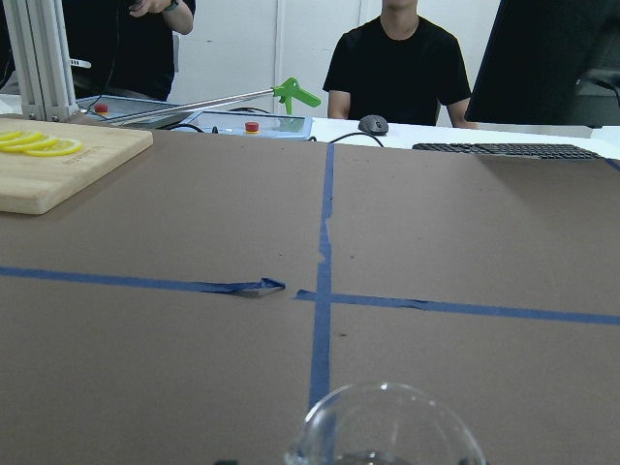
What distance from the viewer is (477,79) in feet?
2.189

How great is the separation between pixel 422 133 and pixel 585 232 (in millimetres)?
832

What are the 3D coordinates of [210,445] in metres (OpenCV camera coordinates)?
(-0.042, 0.090, 0.189)

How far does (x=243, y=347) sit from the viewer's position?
24.5 centimetres

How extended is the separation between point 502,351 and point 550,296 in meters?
0.085

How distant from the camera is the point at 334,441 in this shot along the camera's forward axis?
0.195m

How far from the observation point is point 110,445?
0.185 meters

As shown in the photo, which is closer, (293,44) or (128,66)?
(128,66)

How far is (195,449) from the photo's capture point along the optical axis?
18.6cm

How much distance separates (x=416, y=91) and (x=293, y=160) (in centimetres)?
118.9

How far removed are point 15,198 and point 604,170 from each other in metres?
0.702

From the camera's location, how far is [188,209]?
0.407 m

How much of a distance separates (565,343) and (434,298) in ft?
0.263

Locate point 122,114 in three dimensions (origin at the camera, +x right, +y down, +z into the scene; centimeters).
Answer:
(-43.4, -26.7, 103.0)

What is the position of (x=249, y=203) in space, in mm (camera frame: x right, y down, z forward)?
(-59, -26, 429)

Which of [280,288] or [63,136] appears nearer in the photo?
[280,288]

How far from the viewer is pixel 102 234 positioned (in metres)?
0.351

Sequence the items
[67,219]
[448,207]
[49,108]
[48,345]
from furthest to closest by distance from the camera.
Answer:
[49,108], [448,207], [67,219], [48,345]

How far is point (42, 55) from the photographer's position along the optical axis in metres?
0.587

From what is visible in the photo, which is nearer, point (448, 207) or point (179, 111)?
point (448, 207)

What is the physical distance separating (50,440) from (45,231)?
0.211 metres

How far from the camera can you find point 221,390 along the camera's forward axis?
0.709ft

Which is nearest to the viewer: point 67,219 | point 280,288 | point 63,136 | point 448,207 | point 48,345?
point 48,345
